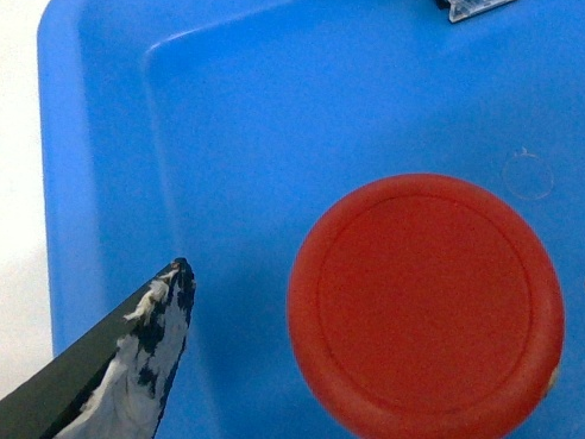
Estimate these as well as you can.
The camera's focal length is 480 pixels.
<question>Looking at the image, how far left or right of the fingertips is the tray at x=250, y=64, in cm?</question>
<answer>Left by 4.5 cm.</answer>
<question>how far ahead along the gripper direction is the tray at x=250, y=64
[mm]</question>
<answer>102 mm.</answer>
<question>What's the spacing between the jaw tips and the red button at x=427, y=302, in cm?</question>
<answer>3.4 cm.</answer>
